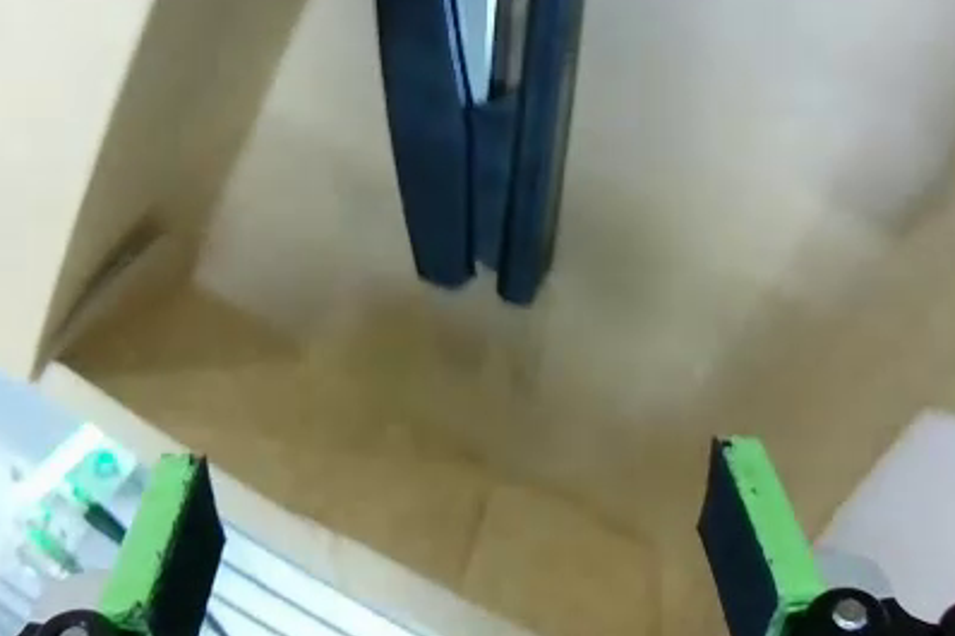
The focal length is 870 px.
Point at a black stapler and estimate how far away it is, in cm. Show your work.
Position in the image: (476, 138)
Opposite edges: (382, 72), (574, 72)
Span in pixels = 574 − 382 = 192 px
True span ≈ 4.9 cm
Distance = focal length × true span / span in pixels = 870 × 4.9 / 192 = 22.2 cm
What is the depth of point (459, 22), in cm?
21.3
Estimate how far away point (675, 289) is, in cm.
24.3
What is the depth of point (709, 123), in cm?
22.7
